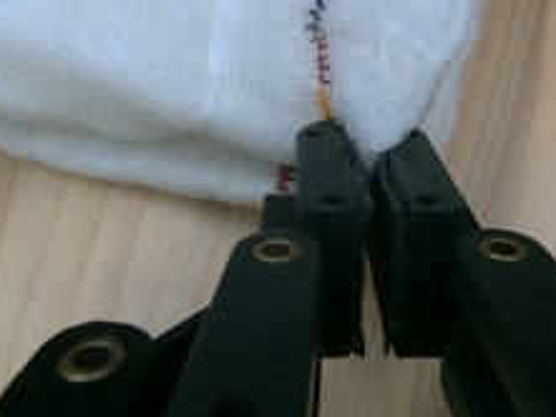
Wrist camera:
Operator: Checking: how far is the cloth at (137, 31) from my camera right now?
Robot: ~10.7 cm
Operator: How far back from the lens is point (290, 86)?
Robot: ~9.5 cm
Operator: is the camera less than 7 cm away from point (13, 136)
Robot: no
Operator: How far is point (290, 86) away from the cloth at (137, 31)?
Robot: ~3.5 cm
